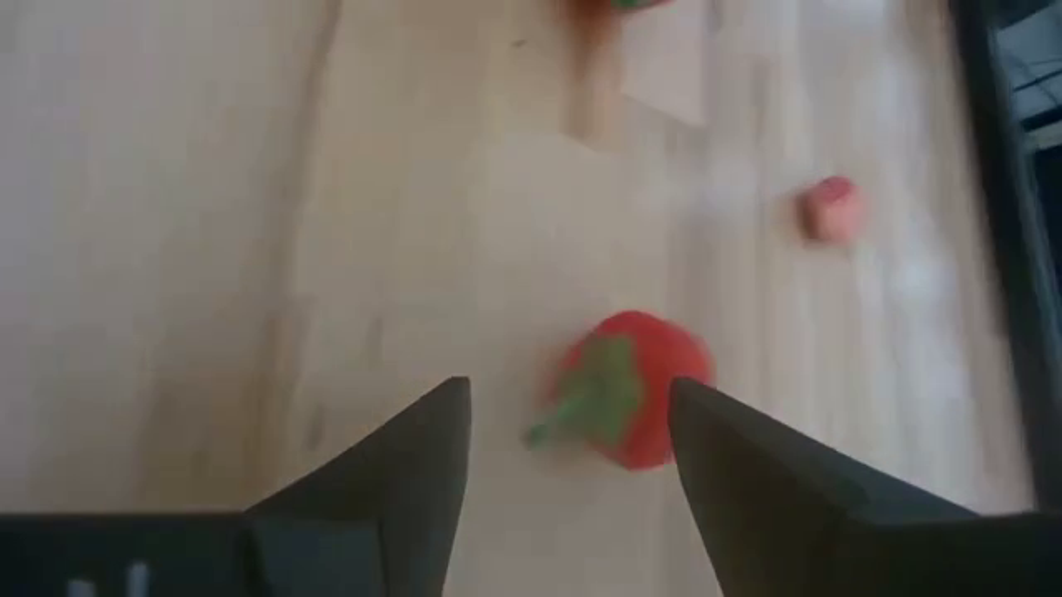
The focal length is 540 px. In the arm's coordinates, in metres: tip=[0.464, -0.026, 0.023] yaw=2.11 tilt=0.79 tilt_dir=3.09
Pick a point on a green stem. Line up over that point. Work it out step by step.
Green stem: at (608, 392)
Spot straight below the gripper: (501, 404)
Error right in the picture ≈ 0.021 m
Error up in the picture ≈ 0.002 m
Picture right, in the arm's axes = (cos(yaw), sin(yaw)) = (cos(2.11), sin(2.11)) = (-0.513, 0.858)
Picture up, in the arm's axes = (-sin(yaw), cos(yaw)) = (-0.858, -0.513)
Move = error right × picture right + error up × picture up = 0.021 × (-0.513, 0.858) + 0.002 × (-0.858, -0.513) = (-0.012, 0.017) m
Target = tip + move = (0.464, -0.026) + (-0.012, 0.017) = (0.452, -0.009) m
Length of the move = √((-0.012)² + 0.017²) = 0.021 m
Lined up before the move (within 0.02 m)? 0.021 ≥ 0.02, so no
